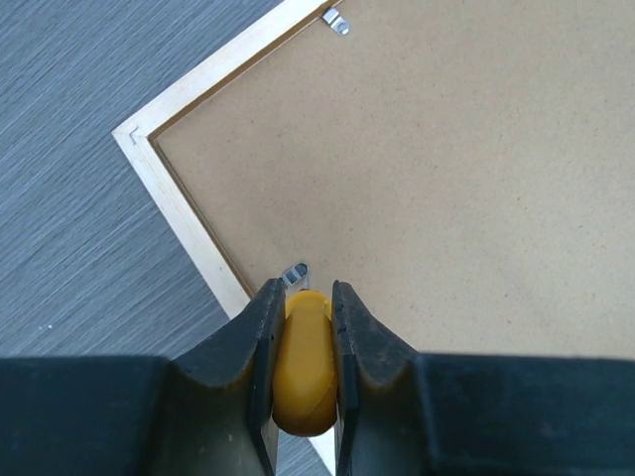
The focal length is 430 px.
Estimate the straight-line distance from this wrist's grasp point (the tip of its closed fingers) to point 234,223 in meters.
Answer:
0.096

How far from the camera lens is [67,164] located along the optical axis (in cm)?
25.2

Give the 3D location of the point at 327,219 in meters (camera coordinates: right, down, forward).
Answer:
(0.005, -0.010, 0.226)

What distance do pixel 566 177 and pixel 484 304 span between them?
0.246 ft

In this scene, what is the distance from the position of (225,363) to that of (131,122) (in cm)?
19.1

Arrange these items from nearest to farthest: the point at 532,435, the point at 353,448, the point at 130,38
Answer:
the point at 532,435 → the point at 353,448 → the point at 130,38

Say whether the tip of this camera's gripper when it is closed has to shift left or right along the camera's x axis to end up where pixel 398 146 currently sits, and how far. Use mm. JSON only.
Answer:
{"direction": "right", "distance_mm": 46}

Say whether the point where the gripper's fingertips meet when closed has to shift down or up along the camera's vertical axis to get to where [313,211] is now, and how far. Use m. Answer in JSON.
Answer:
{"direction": "up", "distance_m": 0.033}

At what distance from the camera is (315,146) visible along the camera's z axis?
228 mm

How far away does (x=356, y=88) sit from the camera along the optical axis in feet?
0.740

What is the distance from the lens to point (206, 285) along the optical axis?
241 mm

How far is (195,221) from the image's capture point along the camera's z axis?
0.229 meters

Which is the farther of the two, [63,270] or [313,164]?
[63,270]

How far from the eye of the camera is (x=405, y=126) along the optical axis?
0.222 m

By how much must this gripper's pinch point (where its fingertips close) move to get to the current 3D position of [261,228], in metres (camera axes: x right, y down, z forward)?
(-0.026, -0.024, 0.081)

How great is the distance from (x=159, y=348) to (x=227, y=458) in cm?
20.1

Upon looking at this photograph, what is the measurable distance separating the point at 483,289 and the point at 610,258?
0.062 m

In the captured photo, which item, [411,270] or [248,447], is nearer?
[248,447]

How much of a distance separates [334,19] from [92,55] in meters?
0.145

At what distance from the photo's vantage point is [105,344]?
24.7 cm

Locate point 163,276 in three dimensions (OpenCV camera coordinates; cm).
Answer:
(-8.8, 2.2, 24.4)

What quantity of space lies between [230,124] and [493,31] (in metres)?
0.144

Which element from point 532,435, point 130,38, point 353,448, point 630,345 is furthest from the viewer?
point 130,38

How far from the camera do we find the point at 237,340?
9.2 cm

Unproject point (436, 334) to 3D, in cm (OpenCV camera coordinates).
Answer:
(6.0, 4.9, 21.8)

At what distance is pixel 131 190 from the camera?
24.7 cm

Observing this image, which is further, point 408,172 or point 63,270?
point 63,270
